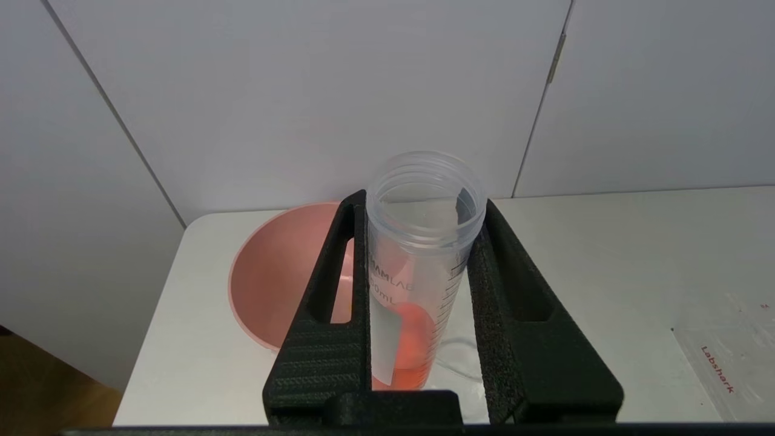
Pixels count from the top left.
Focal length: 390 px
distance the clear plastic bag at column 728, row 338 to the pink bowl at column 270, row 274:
391 mm
